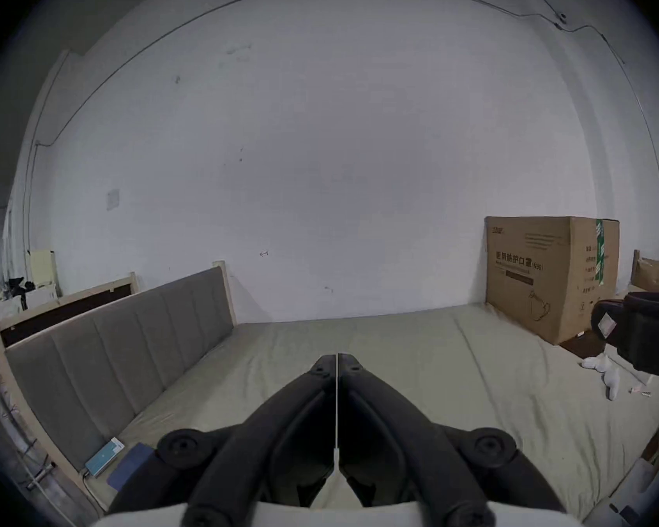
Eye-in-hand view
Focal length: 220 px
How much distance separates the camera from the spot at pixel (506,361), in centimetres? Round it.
Approximately 54 centimetres.
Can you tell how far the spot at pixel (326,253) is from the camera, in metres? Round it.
Approximately 1.13 metres.
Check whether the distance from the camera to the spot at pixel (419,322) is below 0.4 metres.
No.
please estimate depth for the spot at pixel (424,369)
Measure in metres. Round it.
Approximately 0.63 metres.
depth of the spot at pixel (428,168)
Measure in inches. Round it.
Approximately 40 inches.
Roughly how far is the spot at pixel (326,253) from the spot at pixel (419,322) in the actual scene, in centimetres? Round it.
Approximately 58 centimetres.
